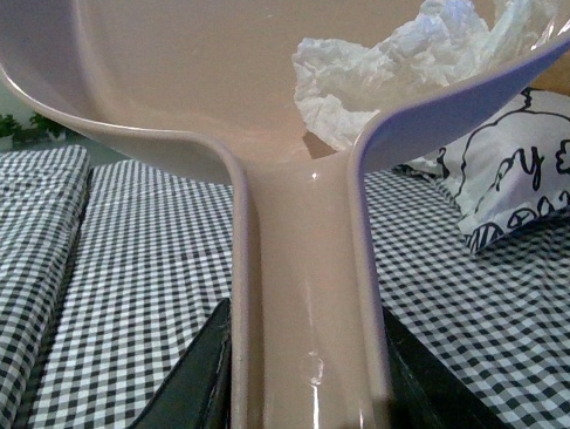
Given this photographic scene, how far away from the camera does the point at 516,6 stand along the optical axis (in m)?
0.134

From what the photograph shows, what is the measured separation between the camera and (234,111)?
0.573 feet

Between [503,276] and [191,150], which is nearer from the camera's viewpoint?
[191,150]

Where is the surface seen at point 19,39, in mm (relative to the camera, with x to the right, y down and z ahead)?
(-100, -66, 169)

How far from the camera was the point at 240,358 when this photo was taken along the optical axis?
0.079 m

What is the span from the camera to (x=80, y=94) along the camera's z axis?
0.182 metres

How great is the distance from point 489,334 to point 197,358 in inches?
22.25

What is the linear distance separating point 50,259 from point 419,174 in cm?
78.1

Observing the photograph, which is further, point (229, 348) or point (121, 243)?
point (121, 243)

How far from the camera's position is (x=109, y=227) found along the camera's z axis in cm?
90.9

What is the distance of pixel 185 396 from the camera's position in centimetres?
6.9

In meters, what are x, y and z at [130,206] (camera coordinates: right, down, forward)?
(-0.334, -0.016, 0.994)

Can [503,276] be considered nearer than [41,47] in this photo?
No

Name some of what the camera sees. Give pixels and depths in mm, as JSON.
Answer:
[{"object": "trash", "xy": [400, 60], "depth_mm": 145}, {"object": "pale mauve dustpan", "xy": [179, 60], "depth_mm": 190}]

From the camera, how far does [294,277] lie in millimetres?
93

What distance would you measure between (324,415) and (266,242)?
1.38 inches

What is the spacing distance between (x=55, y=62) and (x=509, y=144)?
0.726 metres

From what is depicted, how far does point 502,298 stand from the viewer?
0.626 m
